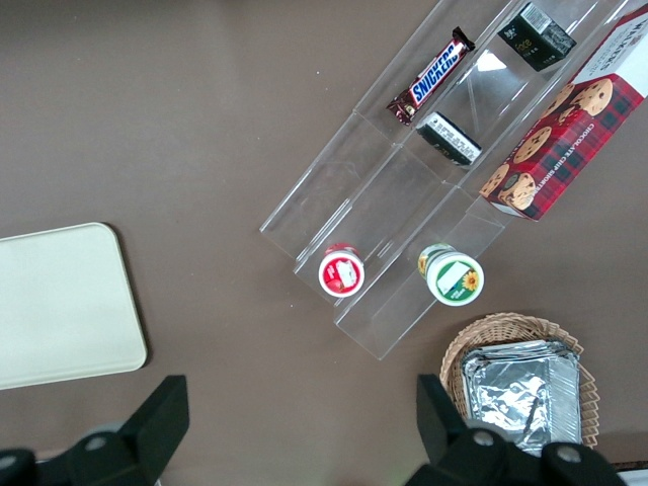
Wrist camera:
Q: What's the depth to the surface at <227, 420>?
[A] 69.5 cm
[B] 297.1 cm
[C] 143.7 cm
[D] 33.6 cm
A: [A]
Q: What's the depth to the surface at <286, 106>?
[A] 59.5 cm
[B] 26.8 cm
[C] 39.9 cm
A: [A]
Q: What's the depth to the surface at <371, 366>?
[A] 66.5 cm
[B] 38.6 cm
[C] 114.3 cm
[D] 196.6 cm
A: [A]
